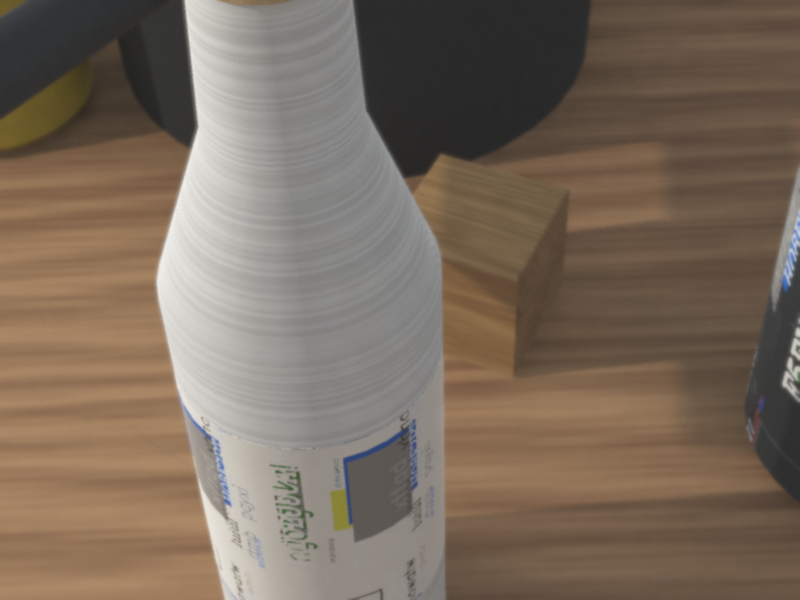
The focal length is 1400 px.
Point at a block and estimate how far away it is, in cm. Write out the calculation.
Position in the image: (494, 258)
Endpoints: (454, 357), (506, 172)
Apparent span = sqrt((506 - 454)^2 + (357 - 172)^2) = 192 px
Actual span: about 6.2 cm
Depth = focal length * actual span / apparent span = 1400 * 6.2 / 192 = 45.2 cm
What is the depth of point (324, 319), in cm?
26.9
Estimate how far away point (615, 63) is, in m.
0.567
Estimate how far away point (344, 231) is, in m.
0.264
